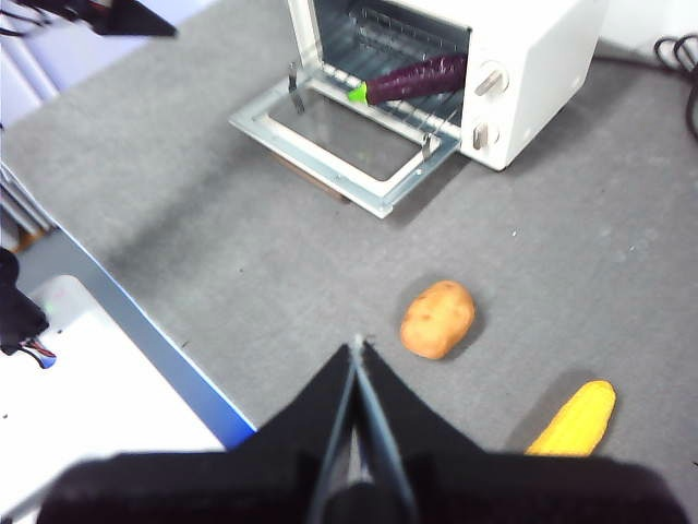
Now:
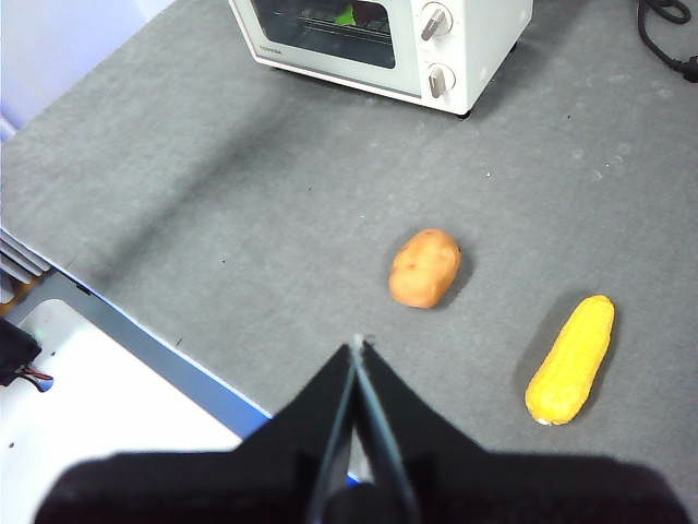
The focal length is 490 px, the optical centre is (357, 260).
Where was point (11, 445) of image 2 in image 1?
[5, 416]
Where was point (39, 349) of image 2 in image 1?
[47, 325]
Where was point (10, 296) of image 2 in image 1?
[15, 243]
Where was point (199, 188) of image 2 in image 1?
[228, 190]
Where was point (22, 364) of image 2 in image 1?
[28, 336]
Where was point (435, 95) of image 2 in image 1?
[476, 146]
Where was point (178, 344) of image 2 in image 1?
[184, 346]
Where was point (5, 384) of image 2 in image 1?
[8, 354]
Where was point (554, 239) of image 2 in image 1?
[568, 313]
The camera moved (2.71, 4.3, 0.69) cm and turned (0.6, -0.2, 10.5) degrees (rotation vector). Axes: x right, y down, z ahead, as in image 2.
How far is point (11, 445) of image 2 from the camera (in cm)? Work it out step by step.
Same point in image 1: (5, 416)
Lens distortion: small
With the camera's turn undone = (5, 416) rotated by (-0.6, 0.2, -10.5) degrees = (41, 483)
Parallax in y = 483 - 445 = 38 px
Pixels from centre = 483 - 260 = 223 px
Depth = (focal length * move down - pixels from centre * move ahead) / parallax = (490 * 4.3 - 223 * 0.69) / 38 = (2107 - 153.87) / 38 = 1953.13 / 38 = 51.4 cm
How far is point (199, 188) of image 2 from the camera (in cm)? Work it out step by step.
Same point in image 1: (228, 190)
Lens distortion: small
With the camera's turn undone = (228, 190) rotated by (-0.6, 0.2, -10.5) degrees = (220, 220)
Parallax in y = 220 - 188 = 32 px
Pixels from centre = 220 - 260 = -40 px
Depth = (focal length * move down - pixels from centre * move ahead) / parallax = (490 * 4.3 - (-40) * 0.69) / 32 = (2107 - (-27.6)) / 32 = 2134.6 / 32 = 66.7 cm
